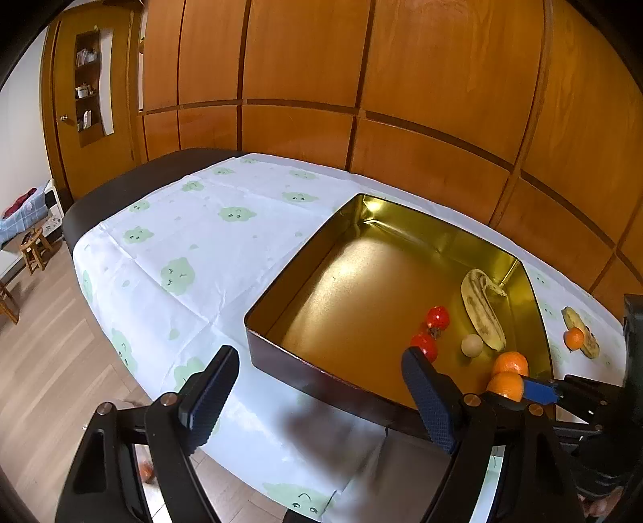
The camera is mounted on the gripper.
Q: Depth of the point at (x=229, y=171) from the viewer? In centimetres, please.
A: 51.7
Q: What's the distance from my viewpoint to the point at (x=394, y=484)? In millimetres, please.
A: 132
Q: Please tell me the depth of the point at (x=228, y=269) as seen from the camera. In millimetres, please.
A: 280
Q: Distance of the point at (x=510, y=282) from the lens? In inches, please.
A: 11.5
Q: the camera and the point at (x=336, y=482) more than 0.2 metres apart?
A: no
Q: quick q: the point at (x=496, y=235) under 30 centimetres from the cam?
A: no
